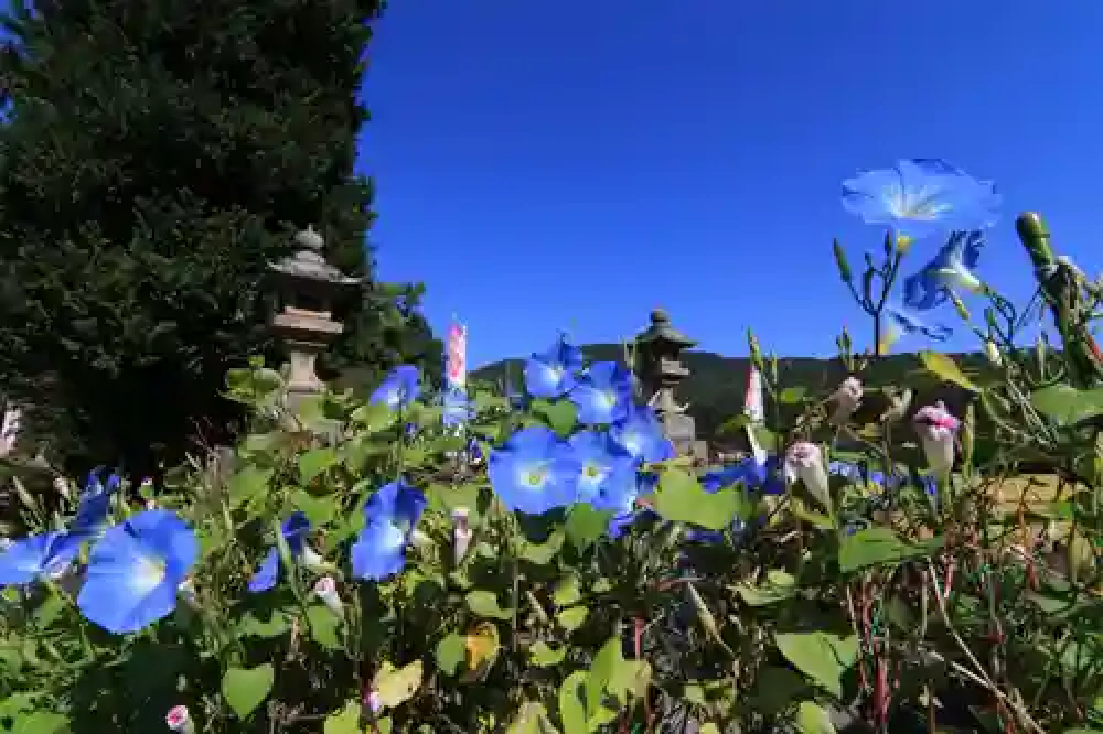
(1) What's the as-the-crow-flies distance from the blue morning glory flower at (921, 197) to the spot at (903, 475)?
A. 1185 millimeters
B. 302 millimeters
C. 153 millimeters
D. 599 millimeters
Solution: C
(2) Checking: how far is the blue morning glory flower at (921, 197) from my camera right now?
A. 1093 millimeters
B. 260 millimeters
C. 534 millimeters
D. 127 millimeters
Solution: C
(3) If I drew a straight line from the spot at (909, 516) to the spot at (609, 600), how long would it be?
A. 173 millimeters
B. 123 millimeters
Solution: A
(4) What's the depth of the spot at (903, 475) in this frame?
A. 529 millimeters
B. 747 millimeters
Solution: A
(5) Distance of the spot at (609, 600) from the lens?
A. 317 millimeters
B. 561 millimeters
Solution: B
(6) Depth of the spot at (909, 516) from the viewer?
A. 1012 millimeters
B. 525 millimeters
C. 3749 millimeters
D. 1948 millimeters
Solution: B
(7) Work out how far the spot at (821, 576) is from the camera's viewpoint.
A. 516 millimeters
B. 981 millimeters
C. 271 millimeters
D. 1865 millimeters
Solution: A
